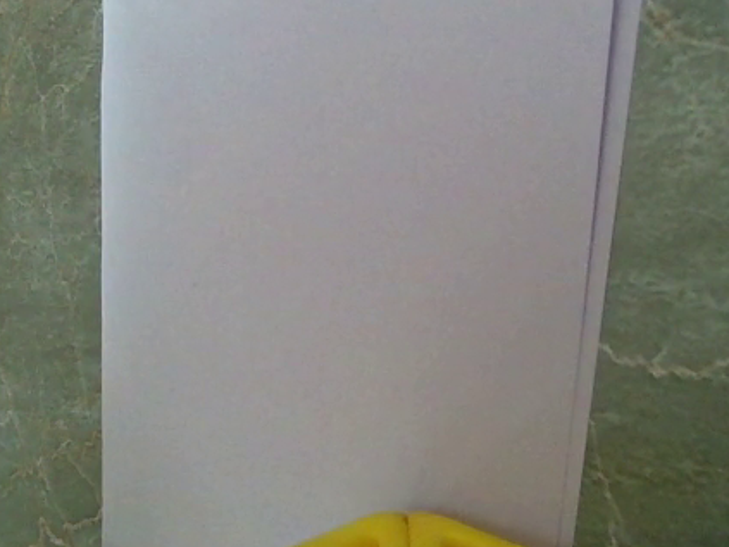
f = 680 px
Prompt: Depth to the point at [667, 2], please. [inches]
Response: 2.1 inches

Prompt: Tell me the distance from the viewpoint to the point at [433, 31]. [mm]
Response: 67 millimetres

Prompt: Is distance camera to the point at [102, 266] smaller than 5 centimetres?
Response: no

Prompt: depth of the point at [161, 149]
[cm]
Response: 9.5 centimetres

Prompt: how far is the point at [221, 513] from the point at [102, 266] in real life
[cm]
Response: 4.2 centimetres

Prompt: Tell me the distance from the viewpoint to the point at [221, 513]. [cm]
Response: 9.4 centimetres

